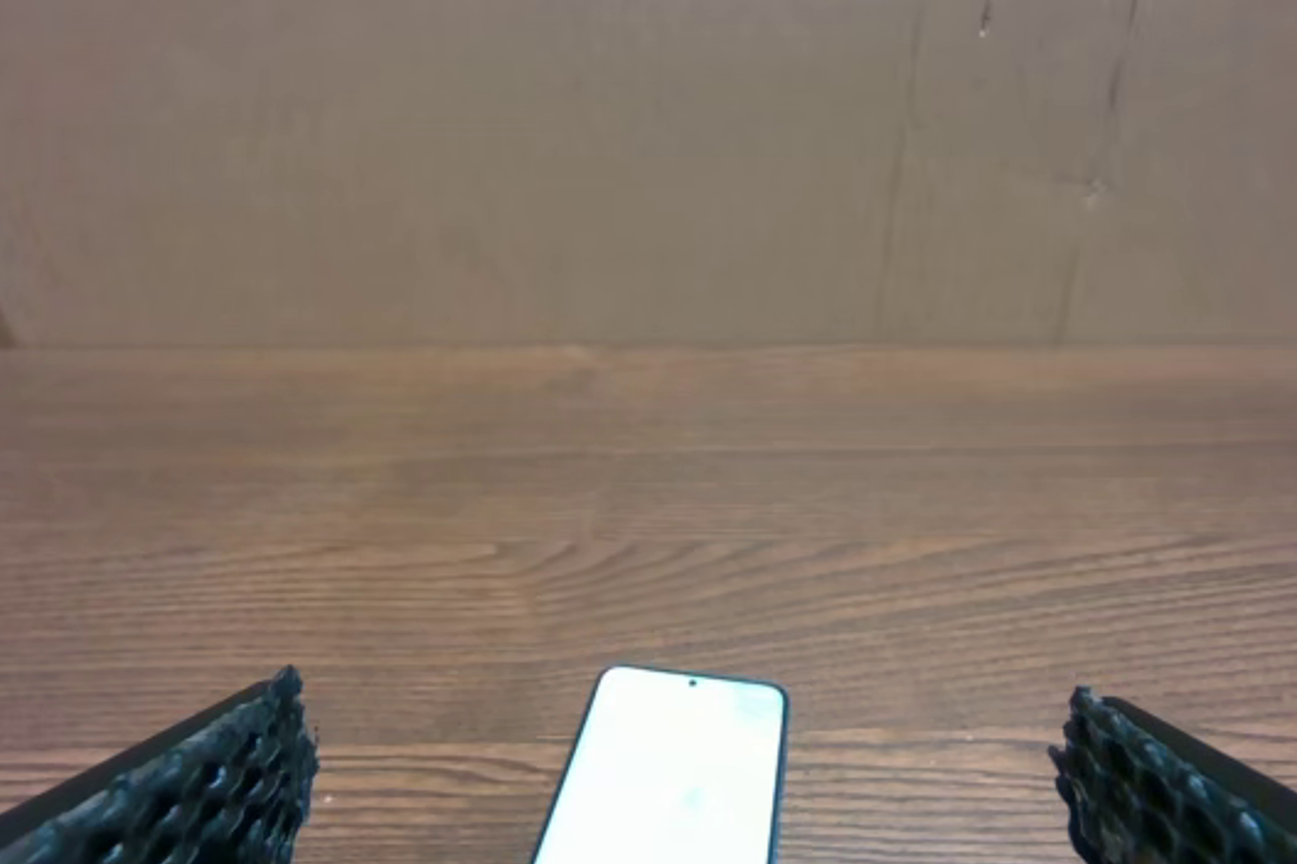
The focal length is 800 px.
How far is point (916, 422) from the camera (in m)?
0.516
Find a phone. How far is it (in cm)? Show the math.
Position in the image: (663, 816)
Edges: (563, 774), (779, 797)
Span in the image = sqrt((779 - 563)^2 + (797 - 774)^2) = 217 px
Real span ≈ 7.5 cm
Depth = focal length * real span / span in the image = 800 * 7.5 / 217 = 27.6 cm
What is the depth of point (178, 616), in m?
0.359
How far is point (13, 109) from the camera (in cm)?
53.2
